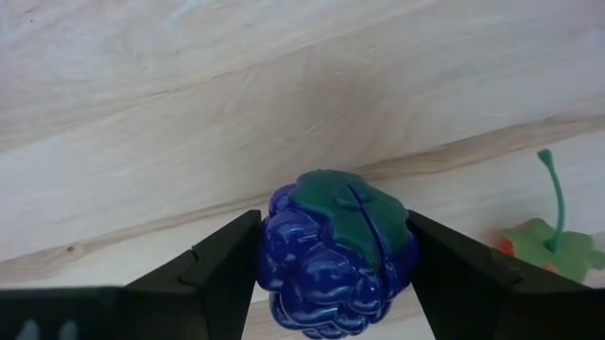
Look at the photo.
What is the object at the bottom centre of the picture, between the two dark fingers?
It is a glossy, bumpy, dark blue-purple toy fruit resembling a berry or a bunch of grapes, with a green leafy top.
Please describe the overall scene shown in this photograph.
The photograph shows a black gripper above a pale, wood-grained surface, with a bumpy, dark blue-purple toy fruit with a green top between its fingers. At the right edge, a partly visible item with green leaves, a thin green stem and a hint of red lies on the surface. The rest of the surface is largely empty.
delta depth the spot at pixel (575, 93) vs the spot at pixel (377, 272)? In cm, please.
2.4 cm.
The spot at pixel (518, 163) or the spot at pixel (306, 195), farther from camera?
The spot at pixel (518, 163).
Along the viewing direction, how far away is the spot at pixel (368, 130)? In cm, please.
11.1 cm.
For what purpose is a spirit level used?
A spirit level is used to check whether a surface is exactly horizontal or vertical.
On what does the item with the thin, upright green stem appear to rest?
On a pale, wood-grained surface.
